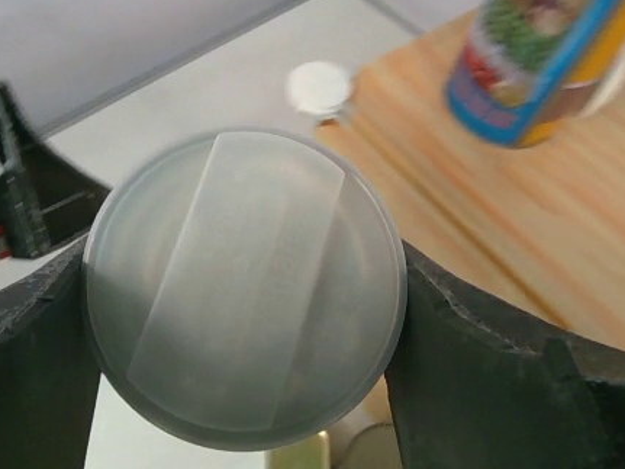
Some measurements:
Q: Looking at the picture, what's the actual width of the white lid at (244, 259) (cm)?
A: Maybe 6.4cm.
Q: Can you tell how far the white lid at (244, 259) is from the camera (cm)?
A: Approximately 11.3cm.
